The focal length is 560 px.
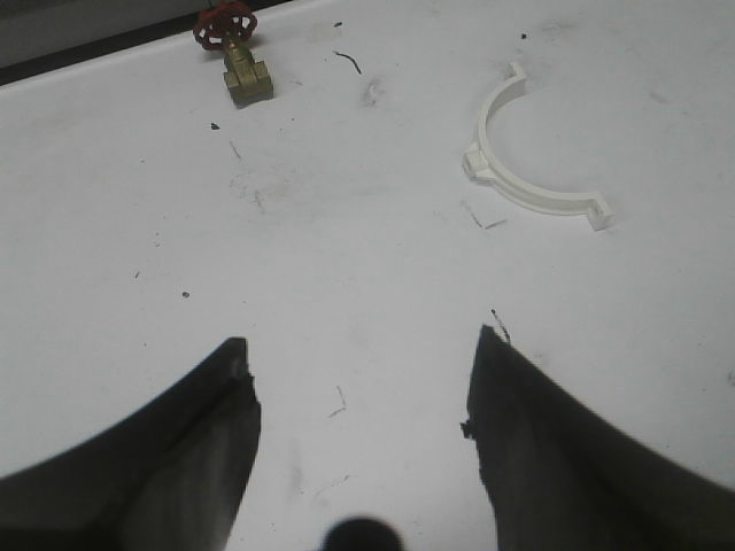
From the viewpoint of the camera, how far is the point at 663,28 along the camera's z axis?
485 millimetres

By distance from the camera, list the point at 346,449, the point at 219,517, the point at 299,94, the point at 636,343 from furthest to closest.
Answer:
the point at 299,94
the point at 636,343
the point at 346,449
the point at 219,517

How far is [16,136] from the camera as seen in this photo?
1.459 feet

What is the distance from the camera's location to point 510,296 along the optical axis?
374 mm

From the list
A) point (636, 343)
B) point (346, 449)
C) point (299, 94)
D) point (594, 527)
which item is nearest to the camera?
point (594, 527)

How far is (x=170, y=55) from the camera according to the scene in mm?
482

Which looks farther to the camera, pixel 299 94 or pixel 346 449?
pixel 299 94

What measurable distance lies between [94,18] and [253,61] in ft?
0.465

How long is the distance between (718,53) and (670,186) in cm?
15.0

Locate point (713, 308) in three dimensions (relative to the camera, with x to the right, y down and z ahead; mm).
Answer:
(223, 38, 367)

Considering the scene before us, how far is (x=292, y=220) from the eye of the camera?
405mm

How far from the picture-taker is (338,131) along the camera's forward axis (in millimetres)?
442

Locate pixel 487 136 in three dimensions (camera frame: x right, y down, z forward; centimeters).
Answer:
(9.2, -8.8, 43.5)

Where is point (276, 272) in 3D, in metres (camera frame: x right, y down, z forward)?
(-0.063, 0.016, 0.386)

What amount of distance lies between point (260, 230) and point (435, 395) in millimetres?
167

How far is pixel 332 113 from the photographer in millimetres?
450

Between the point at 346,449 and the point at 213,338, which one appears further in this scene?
the point at 213,338

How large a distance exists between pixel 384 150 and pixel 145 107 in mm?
197

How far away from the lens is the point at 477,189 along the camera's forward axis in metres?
0.413

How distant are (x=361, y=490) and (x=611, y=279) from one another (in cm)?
21.1

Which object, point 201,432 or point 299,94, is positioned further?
point 299,94

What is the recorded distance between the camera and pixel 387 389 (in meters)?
0.347

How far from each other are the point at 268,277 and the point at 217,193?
8.1 cm
